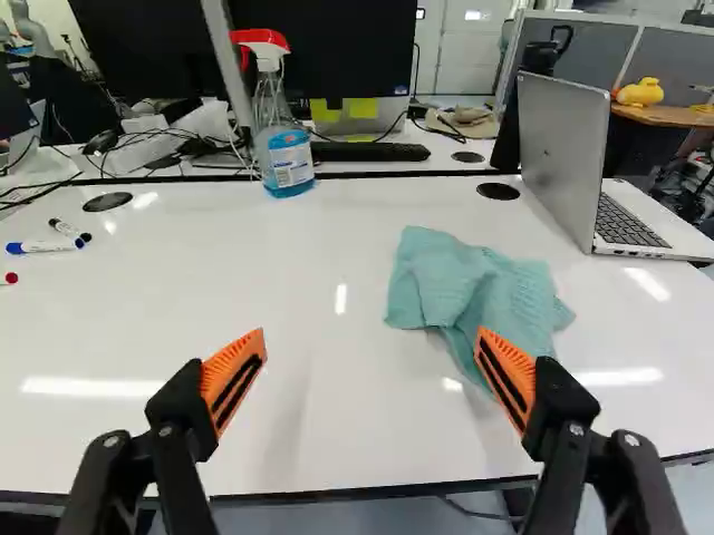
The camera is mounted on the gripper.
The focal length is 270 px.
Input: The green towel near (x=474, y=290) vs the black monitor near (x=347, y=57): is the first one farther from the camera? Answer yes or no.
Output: No
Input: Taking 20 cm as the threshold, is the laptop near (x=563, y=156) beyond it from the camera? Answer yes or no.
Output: Yes
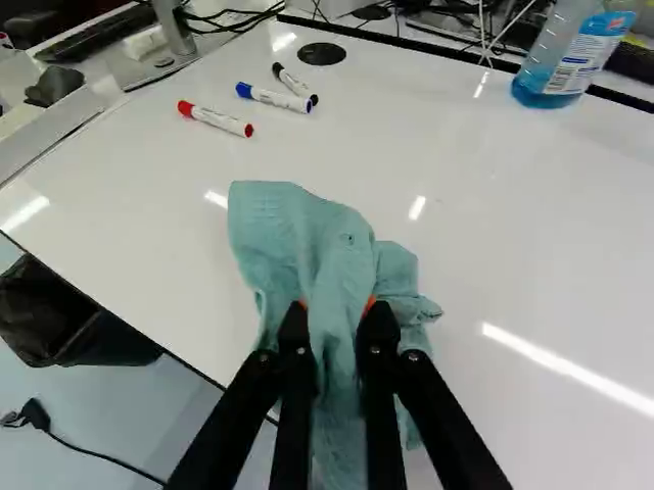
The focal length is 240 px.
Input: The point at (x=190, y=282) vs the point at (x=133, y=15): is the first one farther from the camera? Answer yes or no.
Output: No
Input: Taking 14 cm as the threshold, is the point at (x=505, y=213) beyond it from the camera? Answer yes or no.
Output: Yes
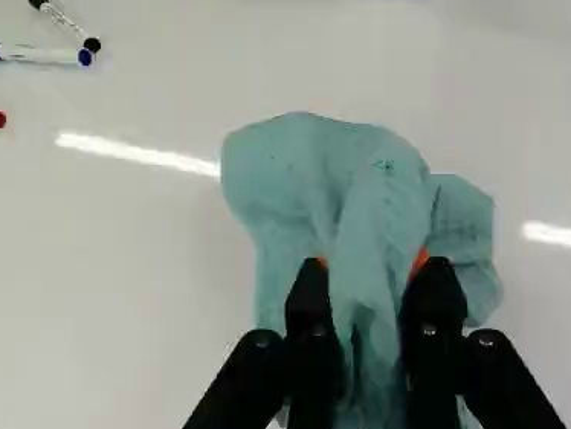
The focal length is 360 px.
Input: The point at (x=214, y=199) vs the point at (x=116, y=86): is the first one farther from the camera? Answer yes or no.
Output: No
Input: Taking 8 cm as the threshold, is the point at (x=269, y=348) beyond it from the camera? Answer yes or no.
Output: Yes
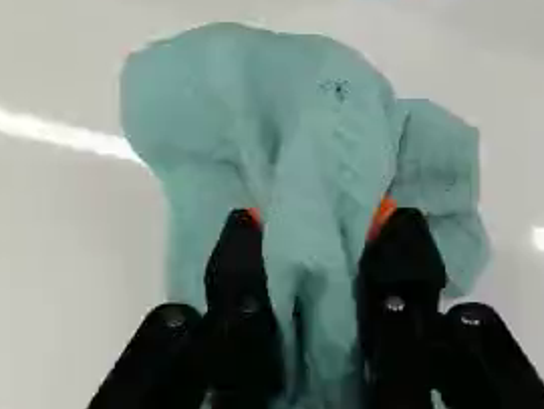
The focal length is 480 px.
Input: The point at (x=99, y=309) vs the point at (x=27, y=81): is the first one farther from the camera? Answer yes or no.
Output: No
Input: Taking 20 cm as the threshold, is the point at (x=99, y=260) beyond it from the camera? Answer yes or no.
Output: Yes
